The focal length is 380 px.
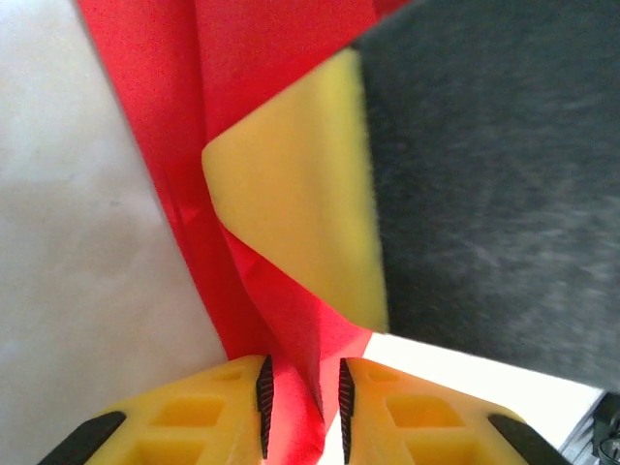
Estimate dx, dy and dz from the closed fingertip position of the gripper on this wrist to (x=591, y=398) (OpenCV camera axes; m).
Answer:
(0.183, 0.070, 0.147)

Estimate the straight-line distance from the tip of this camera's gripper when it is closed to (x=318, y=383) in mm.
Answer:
10

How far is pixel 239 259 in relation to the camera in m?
0.082

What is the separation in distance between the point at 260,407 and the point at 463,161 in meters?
0.061

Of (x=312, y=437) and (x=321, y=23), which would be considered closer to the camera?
(x=321, y=23)

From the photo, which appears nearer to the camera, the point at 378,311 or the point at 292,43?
the point at 378,311

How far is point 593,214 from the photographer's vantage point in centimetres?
3.1

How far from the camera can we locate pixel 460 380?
5.88 inches

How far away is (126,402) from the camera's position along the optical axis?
67mm

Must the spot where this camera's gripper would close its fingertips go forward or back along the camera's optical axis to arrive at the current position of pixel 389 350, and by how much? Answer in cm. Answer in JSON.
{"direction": "forward", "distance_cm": 2.7}

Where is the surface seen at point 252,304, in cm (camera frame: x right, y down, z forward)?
(-1.2, 1.6, 8.7)

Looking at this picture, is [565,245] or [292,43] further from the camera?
[292,43]

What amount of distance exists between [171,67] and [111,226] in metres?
0.031

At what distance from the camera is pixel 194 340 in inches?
3.30

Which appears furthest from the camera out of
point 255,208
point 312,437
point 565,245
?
point 312,437

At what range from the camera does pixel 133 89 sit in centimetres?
6.5

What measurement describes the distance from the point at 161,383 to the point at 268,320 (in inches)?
1.06

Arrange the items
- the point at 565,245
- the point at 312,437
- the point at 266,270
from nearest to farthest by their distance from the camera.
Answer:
the point at 565,245 < the point at 266,270 < the point at 312,437

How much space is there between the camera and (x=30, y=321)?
2.60 inches

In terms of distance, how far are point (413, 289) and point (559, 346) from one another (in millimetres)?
14

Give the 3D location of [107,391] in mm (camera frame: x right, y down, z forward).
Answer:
(-40, 32, 77)

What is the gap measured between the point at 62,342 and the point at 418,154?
0.231ft

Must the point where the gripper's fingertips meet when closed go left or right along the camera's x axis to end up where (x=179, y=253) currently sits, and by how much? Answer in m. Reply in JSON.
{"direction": "left", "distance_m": 0.026}

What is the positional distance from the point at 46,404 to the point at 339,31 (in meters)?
0.095

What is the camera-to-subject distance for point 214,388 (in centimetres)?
7.3

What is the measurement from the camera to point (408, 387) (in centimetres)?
7.4

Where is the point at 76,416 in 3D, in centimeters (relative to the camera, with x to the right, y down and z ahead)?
(-4.5, 3.6, 7.5)
